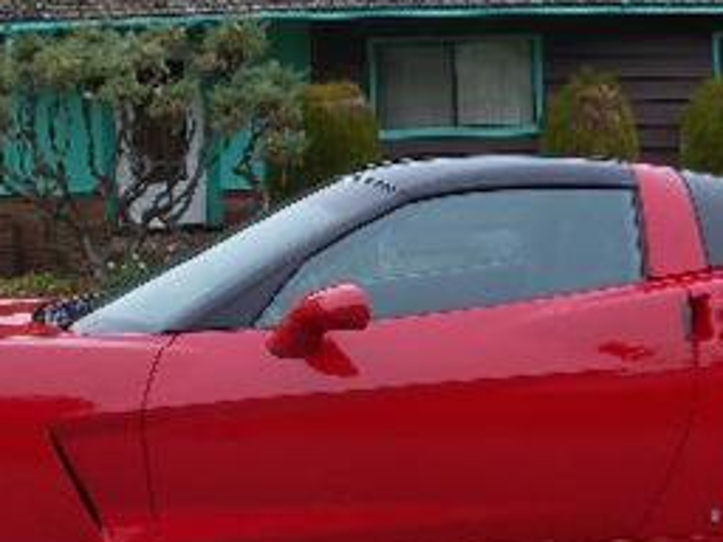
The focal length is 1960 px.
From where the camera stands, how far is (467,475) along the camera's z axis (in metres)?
5.17

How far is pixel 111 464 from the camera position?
5.11m

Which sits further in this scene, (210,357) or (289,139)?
(289,139)

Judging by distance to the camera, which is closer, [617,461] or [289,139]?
[617,461]

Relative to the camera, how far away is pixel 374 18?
20.8 metres

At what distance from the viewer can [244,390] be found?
513cm

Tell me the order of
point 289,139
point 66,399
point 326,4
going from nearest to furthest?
1. point 66,399
2. point 289,139
3. point 326,4

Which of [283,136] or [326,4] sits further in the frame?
[326,4]

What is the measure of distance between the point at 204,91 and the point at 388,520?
39.6 feet

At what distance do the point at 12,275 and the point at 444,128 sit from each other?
495cm

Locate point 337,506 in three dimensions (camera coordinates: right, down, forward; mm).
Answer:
(-63, 622, 5149)

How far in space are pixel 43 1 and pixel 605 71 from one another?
6088 mm

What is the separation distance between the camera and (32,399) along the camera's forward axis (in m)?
5.13

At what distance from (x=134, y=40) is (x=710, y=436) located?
1146 cm

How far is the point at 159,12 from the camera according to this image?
20276 millimetres

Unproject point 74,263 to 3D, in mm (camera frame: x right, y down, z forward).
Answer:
(-2876, -70, 19598)

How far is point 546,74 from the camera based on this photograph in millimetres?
21463

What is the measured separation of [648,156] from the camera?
21.6 metres

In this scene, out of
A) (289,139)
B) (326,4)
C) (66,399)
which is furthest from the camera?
(326,4)

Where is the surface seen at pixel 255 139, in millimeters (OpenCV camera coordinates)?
(-925, -1146, 17082)

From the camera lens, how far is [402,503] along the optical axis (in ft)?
16.9

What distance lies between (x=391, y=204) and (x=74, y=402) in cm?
106

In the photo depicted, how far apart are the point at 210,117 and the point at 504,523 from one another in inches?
465
